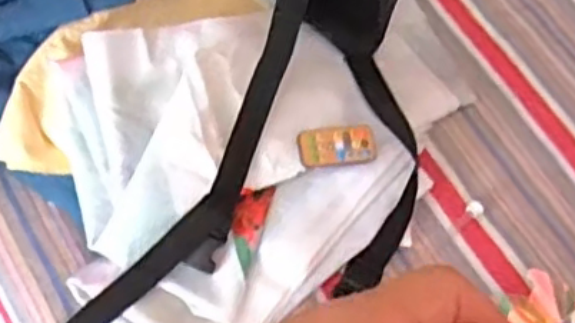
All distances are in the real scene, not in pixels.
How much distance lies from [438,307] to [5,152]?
24.69 inches

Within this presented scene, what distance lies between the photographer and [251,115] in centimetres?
81.9

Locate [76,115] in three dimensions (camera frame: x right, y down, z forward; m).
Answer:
(-0.206, -0.045, 0.777)

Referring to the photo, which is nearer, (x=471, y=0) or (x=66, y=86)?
(x=66, y=86)

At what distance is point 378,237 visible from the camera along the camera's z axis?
0.84 meters

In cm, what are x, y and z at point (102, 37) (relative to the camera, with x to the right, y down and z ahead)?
(-18.2, -12.1, 78.0)

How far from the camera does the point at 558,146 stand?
36.90 inches

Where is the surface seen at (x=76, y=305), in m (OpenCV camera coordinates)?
(-0.212, 0.144, 0.802)

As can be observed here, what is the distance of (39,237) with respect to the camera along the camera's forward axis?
83.8 cm

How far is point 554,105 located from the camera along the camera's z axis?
3.168ft

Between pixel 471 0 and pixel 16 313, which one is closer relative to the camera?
pixel 16 313

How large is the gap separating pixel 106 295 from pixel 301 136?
253mm

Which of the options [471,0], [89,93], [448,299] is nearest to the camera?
[448,299]

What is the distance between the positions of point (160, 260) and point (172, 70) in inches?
7.65

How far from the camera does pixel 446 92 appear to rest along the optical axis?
904 millimetres

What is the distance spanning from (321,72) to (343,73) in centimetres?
3.2

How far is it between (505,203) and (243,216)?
30.4 cm

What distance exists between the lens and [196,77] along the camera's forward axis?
2.675 feet

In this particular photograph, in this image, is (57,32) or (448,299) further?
(57,32)

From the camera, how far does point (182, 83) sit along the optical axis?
31.90 inches

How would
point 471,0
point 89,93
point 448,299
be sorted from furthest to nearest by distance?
1. point 471,0
2. point 89,93
3. point 448,299

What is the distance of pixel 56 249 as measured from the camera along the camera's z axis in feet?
2.73

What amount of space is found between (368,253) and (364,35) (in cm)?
26.2
